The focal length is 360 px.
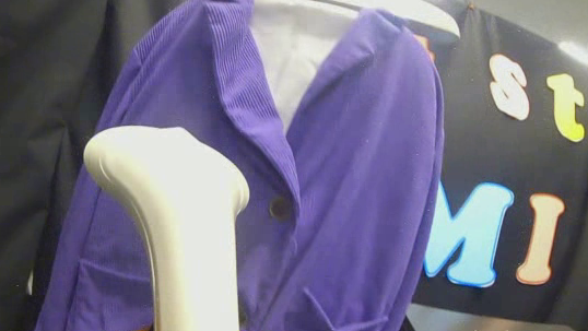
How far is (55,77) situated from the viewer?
0.746 m

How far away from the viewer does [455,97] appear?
944 mm

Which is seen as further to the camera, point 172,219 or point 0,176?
point 0,176

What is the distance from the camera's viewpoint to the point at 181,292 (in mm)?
110

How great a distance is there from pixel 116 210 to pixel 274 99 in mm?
202

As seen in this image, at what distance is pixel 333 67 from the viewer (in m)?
0.337

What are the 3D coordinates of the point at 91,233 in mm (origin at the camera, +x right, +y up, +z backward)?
(-197, -78, -306)

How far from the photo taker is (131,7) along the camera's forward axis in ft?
2.944

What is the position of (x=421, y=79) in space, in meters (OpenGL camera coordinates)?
(0.143, 0.105, -0.364)

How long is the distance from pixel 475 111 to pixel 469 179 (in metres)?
0.225

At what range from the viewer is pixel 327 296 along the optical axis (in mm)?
313

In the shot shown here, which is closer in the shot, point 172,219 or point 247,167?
point 172,219

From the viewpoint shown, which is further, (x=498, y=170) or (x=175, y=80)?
(x=498, y=170)

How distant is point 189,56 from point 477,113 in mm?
879

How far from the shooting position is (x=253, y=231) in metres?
0.314

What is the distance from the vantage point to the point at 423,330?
47.2cm

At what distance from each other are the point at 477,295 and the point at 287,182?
822 mm

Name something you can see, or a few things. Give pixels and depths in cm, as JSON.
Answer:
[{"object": "steamer", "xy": [185, 251], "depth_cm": 11.9}, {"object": "white shirt", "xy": [292, 60], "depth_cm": 37.3}, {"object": "dark button", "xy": [280, 207], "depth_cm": 31.4}, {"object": "jacket", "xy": [349, 208], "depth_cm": 32.1}]
